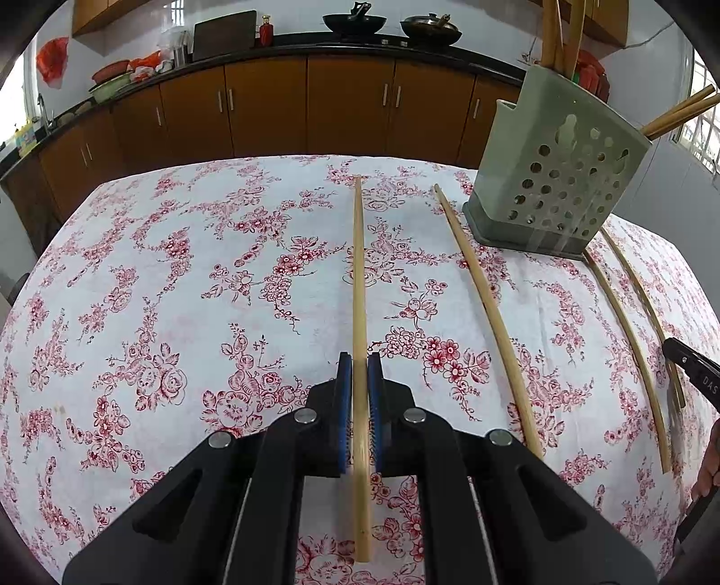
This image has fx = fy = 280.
Query: please estimate depth for the green perforated holder located at (562, 179)
(Unit: m)
Result: 0.15
Query: please estimate depth for the point at (187, 278)
(Unit: m)
Result: 0.16
Query: please estimate depth for the floral tablecloth located at (179, 293)
(Unit: m)
Result: 0.15
Query: please estimate depth for the point at (405, 527)
(Unit: m)
Result: 0.08
Query: please estimate depth for the point at (209, 338)
(Unit: m)
Result: 0.13
Query: please estimate depth for the point at (328, 361)
(Unit: m)
Result: 0.13
